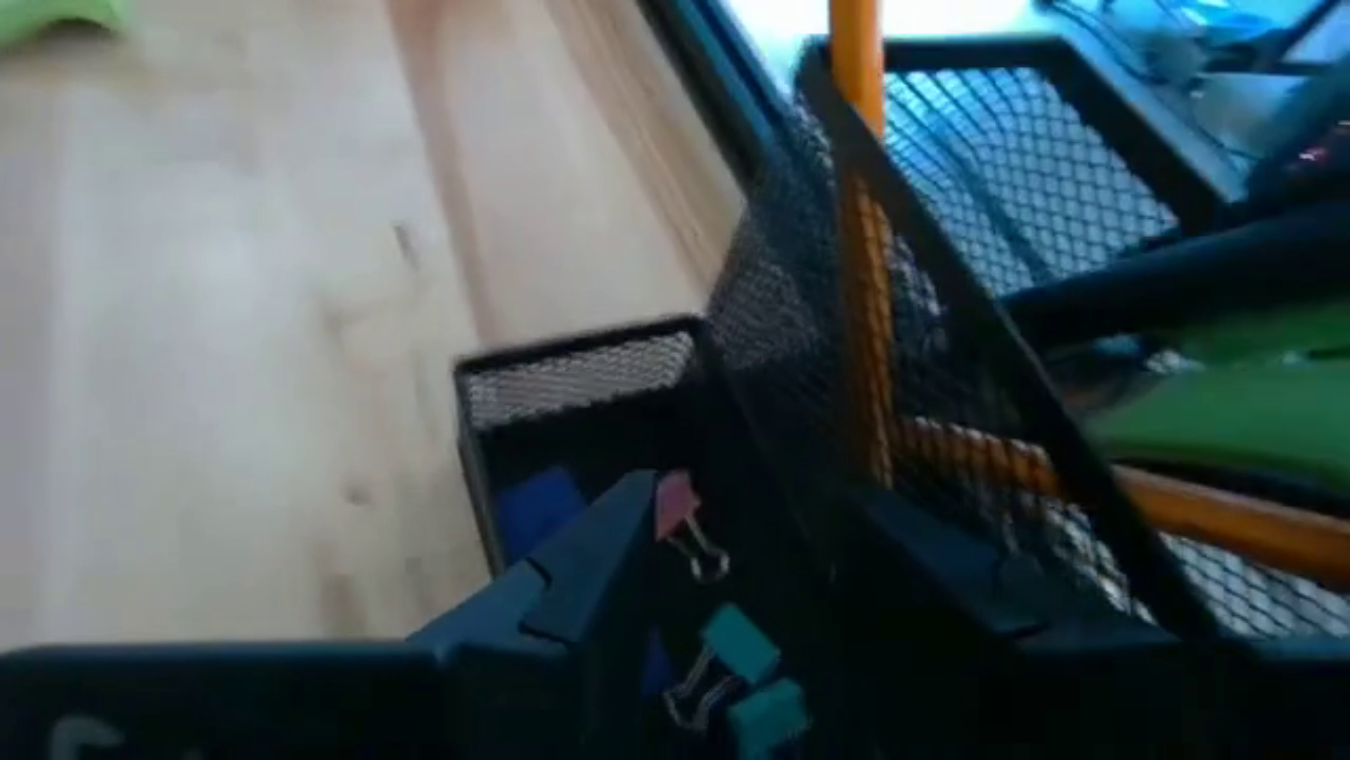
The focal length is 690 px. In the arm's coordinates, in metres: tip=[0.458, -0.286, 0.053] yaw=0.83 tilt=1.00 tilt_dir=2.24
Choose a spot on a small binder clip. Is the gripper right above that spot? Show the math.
Small binder clip: pixel (678, 499)
Where the gripper would land: (682, 598)
Error right in the picture ≈ -0.003 m
Error up in the picture ≈ 0.022 m
Picture right, in the arm's axes = (cos(yaw), sin(yaw)) = (cos(0.83), sin(0.83)) = (0.675, 0.738)
Picture up, in the arm's axes = (-sin(yaw), cos(yaw)) = (-0.738, 0.675)
Move = error right × picture right + error up × picture up = -0.003 × (0.675, 0.738) + 0.022 × (-0.738, 0.675) = (-0.018, 0.013) m
Goal = tip + move = (0.458, -0.286) + (-0.018, 0.013) = (0.440, -0.273) m
Length of the move = √((-0.018)² + 0.013²) = 0.022 m
Lined up (within 0.02 m)? 0.022 ≥ 0.02, so no
